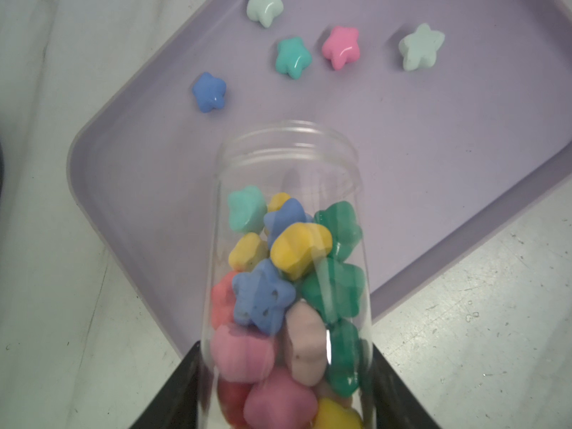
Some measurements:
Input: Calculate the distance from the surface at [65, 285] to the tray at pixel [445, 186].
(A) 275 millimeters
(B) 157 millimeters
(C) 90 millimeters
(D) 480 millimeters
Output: A
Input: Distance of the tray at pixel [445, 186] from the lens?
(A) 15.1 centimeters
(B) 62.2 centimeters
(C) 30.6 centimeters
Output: A
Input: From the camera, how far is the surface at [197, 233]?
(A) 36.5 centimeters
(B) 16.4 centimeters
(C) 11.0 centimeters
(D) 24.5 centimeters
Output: B
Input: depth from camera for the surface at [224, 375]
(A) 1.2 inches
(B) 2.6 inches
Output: B
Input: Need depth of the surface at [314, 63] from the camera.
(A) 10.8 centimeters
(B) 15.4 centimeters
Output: B
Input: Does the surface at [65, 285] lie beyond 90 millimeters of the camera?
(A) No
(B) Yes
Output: B
